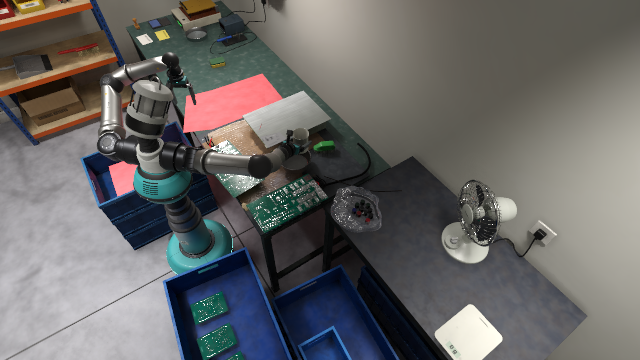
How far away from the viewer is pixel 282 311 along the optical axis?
2005mm

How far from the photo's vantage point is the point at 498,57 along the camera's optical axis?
4.369ft

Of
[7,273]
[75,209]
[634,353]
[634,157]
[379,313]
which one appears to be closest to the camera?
[634,157]

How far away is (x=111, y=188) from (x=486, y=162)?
84.45 inches

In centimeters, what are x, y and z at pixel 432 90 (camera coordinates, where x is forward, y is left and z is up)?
(168.1, -51.9, 41.3)

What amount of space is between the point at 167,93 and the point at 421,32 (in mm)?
1078

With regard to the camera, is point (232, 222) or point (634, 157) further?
point (232, 222)

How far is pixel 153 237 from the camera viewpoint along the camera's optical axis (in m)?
2.423

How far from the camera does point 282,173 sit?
1871mm

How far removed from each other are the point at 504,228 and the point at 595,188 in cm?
48.9

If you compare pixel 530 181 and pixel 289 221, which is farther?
pixel 289 221

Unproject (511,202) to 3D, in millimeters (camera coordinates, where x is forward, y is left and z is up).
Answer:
(1437, -756, -89)

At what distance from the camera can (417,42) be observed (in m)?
1.629

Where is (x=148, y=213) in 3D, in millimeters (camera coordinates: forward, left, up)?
(2256, 1062, -208)

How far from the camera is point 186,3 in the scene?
272.5 centimetres

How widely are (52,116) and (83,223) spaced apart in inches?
42.05

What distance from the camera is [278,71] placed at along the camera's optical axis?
95.71 inches

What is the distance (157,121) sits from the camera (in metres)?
1.295

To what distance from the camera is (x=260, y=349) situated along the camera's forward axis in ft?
5.649

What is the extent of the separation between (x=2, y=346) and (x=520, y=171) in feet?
9.256

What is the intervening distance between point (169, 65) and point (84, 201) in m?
1.661

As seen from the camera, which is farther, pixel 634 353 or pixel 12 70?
pixel 12 70

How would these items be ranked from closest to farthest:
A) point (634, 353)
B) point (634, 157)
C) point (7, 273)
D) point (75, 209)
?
point (634, 157)
point (634, 353)
point (7, 273)
point (75, 209)
